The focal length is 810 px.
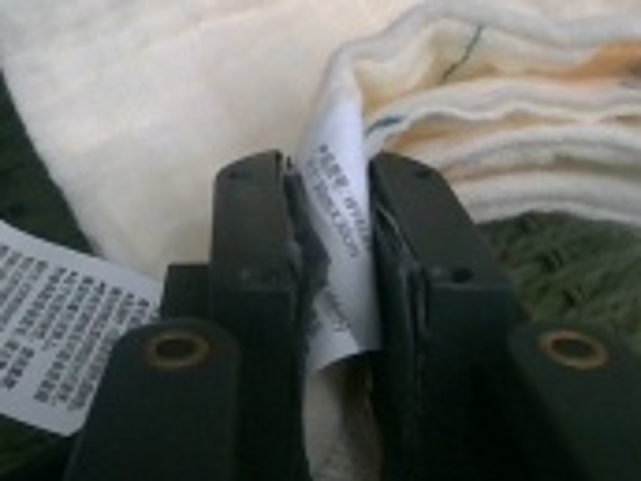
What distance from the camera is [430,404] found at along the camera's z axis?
7.8 cm

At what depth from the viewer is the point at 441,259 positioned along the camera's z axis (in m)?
0.081

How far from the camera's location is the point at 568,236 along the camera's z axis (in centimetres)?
21.2

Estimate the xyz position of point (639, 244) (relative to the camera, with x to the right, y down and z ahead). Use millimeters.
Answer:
(80, 0, 213)

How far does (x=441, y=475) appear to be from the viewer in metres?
0.079

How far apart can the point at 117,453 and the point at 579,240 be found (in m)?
0.174

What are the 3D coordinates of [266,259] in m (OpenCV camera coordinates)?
(-0.006, 0.002, 0.082)

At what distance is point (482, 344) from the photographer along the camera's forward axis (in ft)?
0.253

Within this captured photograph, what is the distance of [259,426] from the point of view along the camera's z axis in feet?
0.256

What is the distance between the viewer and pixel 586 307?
0.674 feet

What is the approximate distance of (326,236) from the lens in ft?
0.304

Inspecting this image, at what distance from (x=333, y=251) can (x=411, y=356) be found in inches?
0.71

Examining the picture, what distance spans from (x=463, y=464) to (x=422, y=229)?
0.023 meters

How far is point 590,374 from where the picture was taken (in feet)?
0.225

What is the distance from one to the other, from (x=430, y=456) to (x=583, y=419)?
1.9 cm

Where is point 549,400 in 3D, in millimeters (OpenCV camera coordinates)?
(17, 12, 65)
